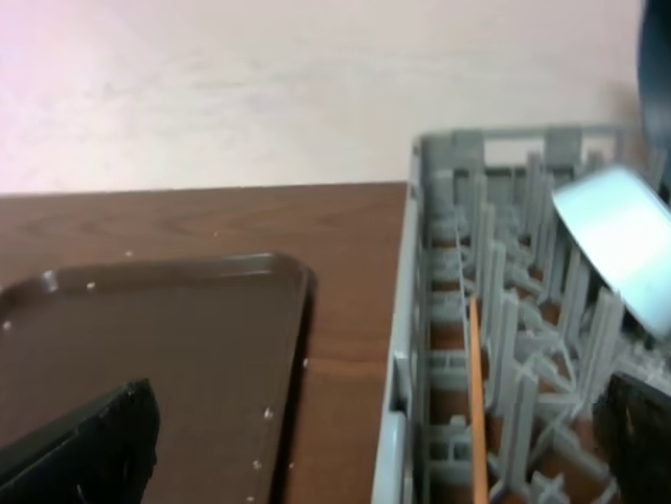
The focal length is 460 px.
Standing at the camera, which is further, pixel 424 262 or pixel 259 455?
pixel 424 262

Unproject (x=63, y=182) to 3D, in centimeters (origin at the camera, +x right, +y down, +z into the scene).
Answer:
(-40.3, -10.3, 70.5)

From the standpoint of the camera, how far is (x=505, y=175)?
1.458 feet

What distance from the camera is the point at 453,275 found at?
389 millimetres

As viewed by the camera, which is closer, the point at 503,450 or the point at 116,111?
the point at 503,450

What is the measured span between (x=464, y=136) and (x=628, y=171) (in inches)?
7.02

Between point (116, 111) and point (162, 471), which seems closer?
point (162, 471)

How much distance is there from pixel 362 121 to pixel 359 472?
428 mm

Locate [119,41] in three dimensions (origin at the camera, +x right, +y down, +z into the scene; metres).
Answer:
(-0.265, -0.260, 0.577)

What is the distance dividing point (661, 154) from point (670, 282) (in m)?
0.18

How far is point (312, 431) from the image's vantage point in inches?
11.51

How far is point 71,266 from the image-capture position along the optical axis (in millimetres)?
488

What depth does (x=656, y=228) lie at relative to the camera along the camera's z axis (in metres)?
0.25

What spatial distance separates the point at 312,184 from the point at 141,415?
0.55 m

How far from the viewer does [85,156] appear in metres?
0.67

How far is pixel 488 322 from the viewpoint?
31.4 centimetres

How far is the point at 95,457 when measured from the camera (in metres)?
0.08

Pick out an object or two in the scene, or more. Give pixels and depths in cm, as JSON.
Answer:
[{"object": "chopstick", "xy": [474, 392], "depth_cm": 27.1}, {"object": "rack wall", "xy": [399, 364], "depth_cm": 20.3}]
